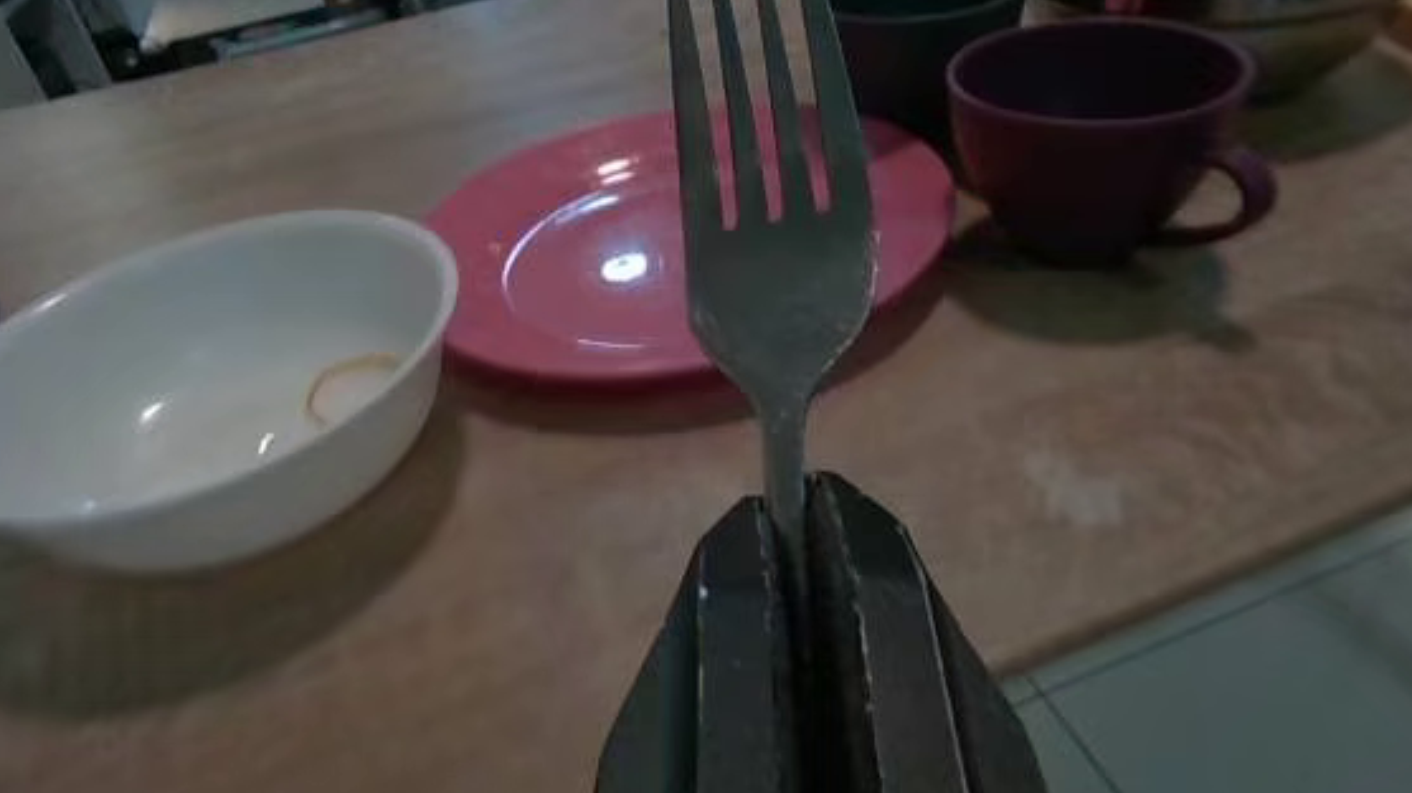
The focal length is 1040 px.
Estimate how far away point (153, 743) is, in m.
0.233
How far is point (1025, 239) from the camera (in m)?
0.351
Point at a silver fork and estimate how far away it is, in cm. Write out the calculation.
Position in the image: (782, 290)
Endpoints: (684, 253), (874, 239)
Span in the image = sqrt((874 - 684)^2 + (253 - 239)^2) = 191 px
Physical span ≈ 2.3 cm
Distance = focal length * physical span / span in the image = 1040 * 2.3 / 191 = 12.5 cm
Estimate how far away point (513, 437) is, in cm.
30.3
